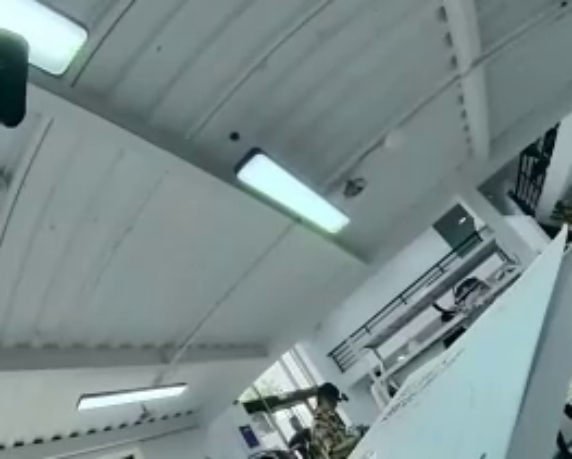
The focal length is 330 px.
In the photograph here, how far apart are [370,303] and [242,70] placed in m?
2.701

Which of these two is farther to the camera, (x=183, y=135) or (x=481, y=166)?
(x=481, y=166)

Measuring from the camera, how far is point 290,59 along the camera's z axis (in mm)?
2059

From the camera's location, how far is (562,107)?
309.7 cm

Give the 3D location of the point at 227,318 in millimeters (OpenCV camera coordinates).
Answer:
(-647, 916, 3486)

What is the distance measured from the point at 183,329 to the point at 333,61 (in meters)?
2.706

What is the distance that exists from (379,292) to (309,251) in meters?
0.989

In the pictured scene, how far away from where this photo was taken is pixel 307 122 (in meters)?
2.440

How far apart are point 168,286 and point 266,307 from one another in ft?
4.150

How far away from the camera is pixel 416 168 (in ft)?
10.818

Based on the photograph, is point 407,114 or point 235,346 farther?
point 235,346

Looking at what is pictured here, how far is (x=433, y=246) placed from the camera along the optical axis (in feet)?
11.579

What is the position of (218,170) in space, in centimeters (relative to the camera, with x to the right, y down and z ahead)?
(-43.6, -38.4, 226.5)

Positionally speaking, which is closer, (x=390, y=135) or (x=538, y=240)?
(x=390, y=135)

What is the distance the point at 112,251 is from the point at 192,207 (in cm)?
63.5

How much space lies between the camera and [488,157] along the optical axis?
344.4 cm

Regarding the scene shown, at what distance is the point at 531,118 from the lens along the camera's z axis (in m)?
3.254

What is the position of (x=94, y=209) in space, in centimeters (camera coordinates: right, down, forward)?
(-119.0, -16.9, 208.0)

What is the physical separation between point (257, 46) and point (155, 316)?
2299 mm

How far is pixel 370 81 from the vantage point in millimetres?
2399

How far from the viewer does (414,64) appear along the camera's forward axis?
241.1 cm
